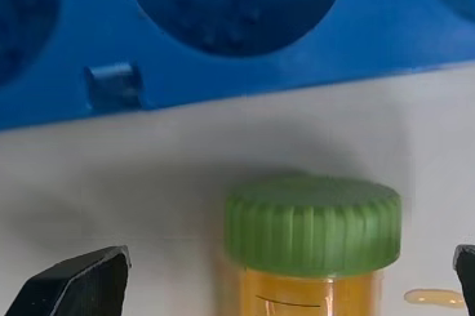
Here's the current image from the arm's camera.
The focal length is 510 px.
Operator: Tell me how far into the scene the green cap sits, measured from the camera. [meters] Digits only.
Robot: 0.094
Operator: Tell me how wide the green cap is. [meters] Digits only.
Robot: 0.034
